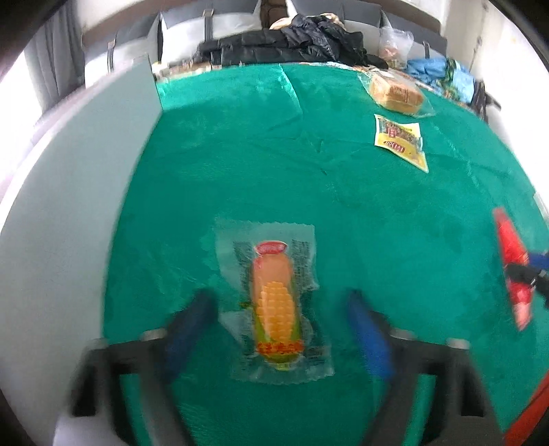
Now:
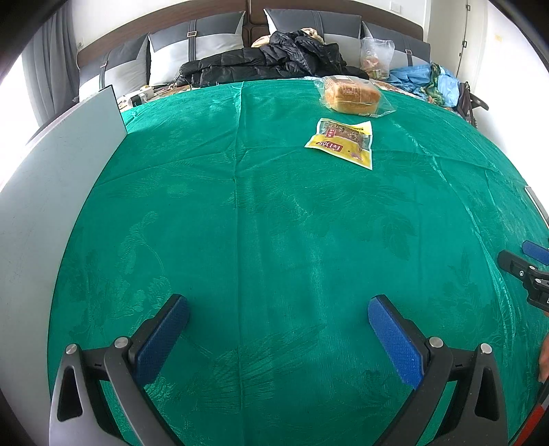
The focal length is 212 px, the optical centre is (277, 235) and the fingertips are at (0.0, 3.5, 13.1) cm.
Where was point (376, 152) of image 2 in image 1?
[427, 155]
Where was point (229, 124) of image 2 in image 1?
[290, 108]
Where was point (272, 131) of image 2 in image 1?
[337, 123]
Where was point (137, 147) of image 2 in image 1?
[184, 124]
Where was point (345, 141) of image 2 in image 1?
[405, 142]
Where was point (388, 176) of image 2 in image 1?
[441, 181]
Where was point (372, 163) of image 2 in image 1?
[427, 166]
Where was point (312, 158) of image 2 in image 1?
[381, 157]
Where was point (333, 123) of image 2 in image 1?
[389, 122]
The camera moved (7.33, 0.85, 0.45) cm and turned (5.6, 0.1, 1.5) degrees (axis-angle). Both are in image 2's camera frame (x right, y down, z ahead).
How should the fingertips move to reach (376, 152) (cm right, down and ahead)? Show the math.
Match in image 1: (427, 155)
Lens distortion: too large to triangulate
Estimated depth ≈ 20.7 cm
Right of the camera ≈ 11.1 cm
Down from the camera ≈ -9.3 cm
Offset = (right, down, depth) - fingertips = (11.1, -9.3, 20.7) - (0.0, 3.5, 13.1) = (11.1, -12.8, 7.6) cm
Between the fingers? no
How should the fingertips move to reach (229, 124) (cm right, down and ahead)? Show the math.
Match in image 1: (290, 108)
Lens distortion: too large to triangulate
Estimated depth ≈ 24.3 cm
Right of the camera ≈ -6.2 cm
Down from the camera ≈ -14.5 cm
Offset = (right, down, depth) - fingertips = (-6.2, -14.5, 24.3) - (0.0, 3.5, 13.1) = (-6.2, -18.0, 11.2) cm
Between the fingers? no
